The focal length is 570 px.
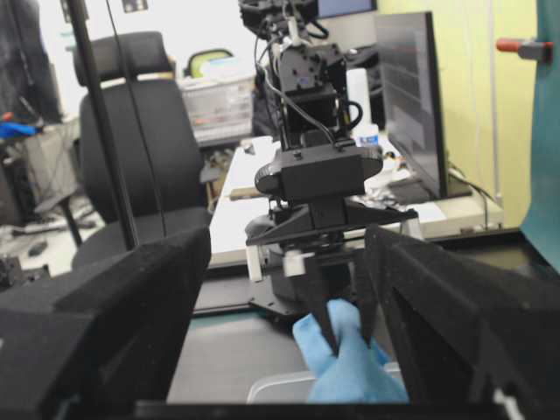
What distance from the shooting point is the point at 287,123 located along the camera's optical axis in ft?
1.67

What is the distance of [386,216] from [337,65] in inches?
5.98

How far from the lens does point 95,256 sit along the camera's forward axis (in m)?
1.79

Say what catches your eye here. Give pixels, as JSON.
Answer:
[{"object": "towel", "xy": [350, 362]}]

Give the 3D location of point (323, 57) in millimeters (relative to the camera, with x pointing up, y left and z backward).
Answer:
(141, -41, -501)

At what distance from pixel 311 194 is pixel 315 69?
0.442 ft

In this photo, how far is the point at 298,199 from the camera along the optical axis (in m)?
0.42

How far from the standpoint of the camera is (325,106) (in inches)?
19.34

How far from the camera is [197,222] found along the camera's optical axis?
1.89m

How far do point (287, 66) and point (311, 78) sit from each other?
0.02 meters

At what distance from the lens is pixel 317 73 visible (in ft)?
1.62

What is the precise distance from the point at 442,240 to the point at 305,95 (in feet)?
1.69

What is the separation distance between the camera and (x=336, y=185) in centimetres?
41.8

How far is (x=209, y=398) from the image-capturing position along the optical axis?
2.105 ft

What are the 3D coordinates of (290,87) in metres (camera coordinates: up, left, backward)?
(0.112, -0.012, -0.490)
